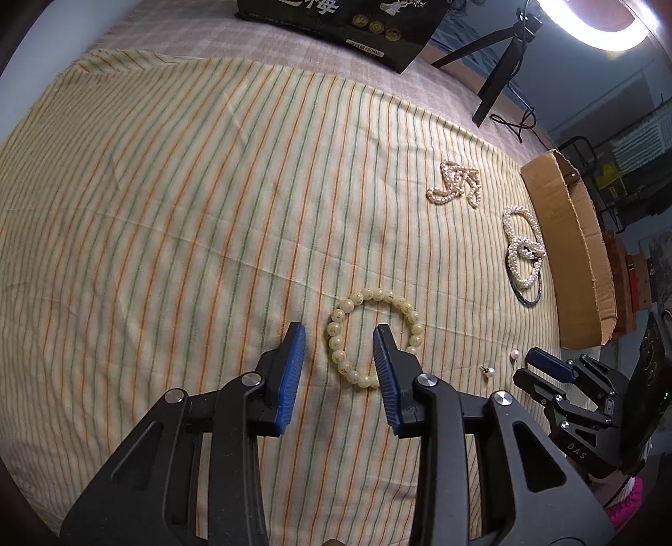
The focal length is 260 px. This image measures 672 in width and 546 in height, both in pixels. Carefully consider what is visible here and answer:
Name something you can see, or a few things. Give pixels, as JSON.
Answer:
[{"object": "limp bead bracelet", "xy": [335, 343]}]

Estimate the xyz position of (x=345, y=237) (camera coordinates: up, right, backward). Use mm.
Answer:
(17, 5, -154)

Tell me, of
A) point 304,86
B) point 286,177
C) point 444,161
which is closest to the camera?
point 286,177

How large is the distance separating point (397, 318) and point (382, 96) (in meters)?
0.197

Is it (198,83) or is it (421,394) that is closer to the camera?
(421,394)

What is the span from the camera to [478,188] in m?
0.216

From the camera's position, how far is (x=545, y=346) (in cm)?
20.7

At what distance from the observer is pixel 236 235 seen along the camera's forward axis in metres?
0.131

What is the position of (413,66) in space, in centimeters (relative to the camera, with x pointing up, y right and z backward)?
(26.9, 10.5, -26.4)

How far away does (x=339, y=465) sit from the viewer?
11.8 cm

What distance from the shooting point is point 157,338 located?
0.338ft

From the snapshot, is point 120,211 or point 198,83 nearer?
point 120,211

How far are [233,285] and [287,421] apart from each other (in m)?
0.076

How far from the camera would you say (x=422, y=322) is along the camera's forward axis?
15.8 cm

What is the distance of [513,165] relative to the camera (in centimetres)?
27.0

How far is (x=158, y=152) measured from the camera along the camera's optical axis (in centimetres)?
12.2

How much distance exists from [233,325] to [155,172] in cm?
10.2

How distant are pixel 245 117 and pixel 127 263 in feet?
0.395
